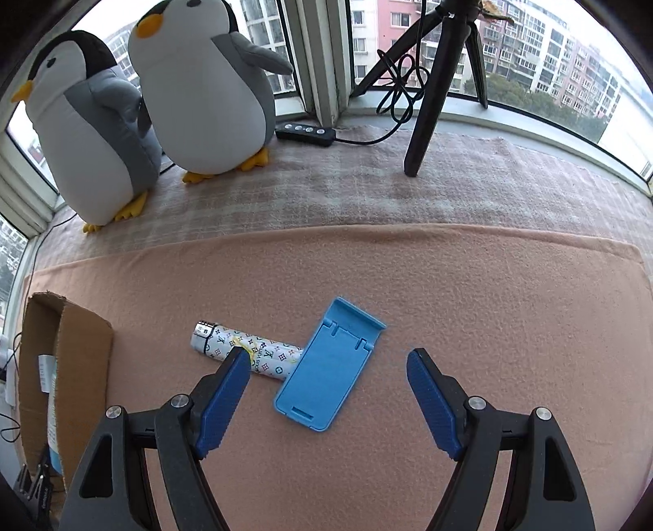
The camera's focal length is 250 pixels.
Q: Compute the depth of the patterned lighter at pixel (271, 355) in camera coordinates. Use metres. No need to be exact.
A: Estimated at 0.15 m.
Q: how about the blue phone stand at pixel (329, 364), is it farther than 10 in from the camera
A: no
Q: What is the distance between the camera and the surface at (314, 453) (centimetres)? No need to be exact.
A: Approximately 13 cm.
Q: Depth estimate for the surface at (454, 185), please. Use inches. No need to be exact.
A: Somewhere near 8 in.
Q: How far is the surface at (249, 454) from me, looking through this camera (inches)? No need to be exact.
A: That's 5 in.
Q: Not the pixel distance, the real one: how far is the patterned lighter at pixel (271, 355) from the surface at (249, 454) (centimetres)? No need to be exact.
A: About 7 cm, straight-line.
